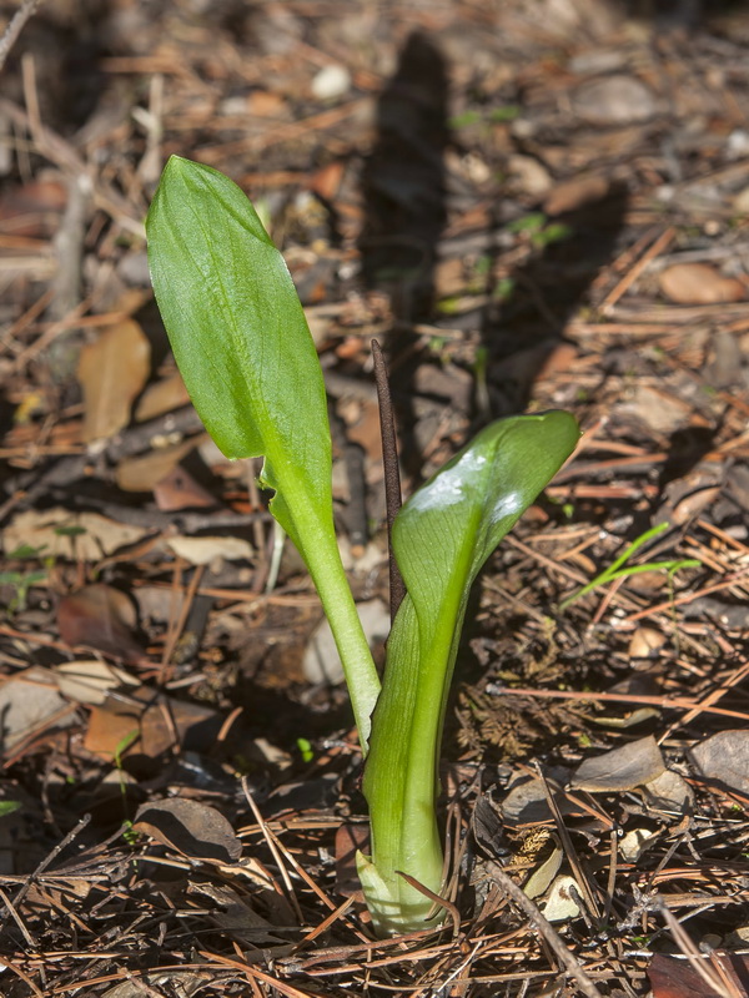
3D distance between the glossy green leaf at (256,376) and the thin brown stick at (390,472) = 3 cm
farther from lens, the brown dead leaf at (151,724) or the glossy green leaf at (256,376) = The brown dead leaf
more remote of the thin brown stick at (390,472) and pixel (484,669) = Pixel (484,669)
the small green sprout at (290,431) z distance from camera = 26 cm
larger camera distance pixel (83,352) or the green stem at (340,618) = Pixel (83,352)
